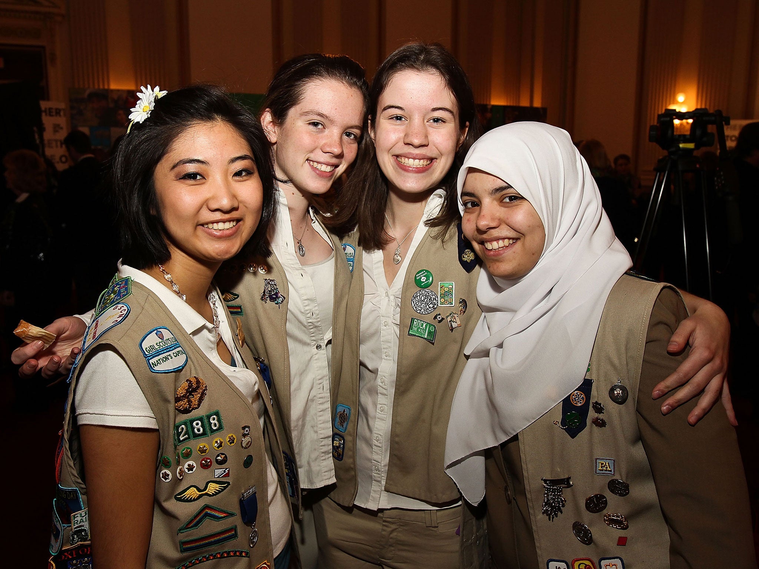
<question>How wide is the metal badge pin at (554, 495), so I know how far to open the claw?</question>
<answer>roughly 1.1in</answer>
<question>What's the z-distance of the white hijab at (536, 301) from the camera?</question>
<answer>About 34.1in from the camera.</answer>
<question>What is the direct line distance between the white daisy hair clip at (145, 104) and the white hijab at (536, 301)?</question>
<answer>Close to 21.1in.</answer>
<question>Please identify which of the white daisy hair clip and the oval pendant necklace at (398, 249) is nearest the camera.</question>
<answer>Looks like the white daisy hair clip.</answer>
